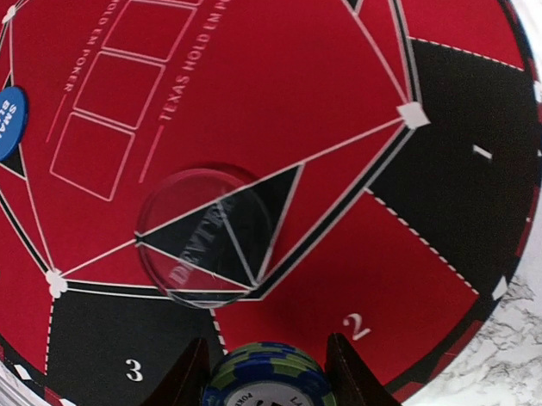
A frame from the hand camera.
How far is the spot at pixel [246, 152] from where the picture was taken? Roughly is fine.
The spot at pixel [246, 152] sits about 130mm away.
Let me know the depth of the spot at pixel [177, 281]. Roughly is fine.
It's roughly 123mm from the lens.
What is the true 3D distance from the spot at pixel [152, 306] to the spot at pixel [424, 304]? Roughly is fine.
Approximately 132mm.
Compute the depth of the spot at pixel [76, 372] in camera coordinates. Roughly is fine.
Around 129mm.
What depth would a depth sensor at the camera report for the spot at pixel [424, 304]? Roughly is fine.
It's 128mm away.
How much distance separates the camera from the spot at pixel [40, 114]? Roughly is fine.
It's about 131mm away.
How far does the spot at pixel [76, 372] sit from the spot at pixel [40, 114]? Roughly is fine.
Straight line: 153mm.
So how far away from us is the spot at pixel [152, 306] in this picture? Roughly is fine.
Depth: 129mm.
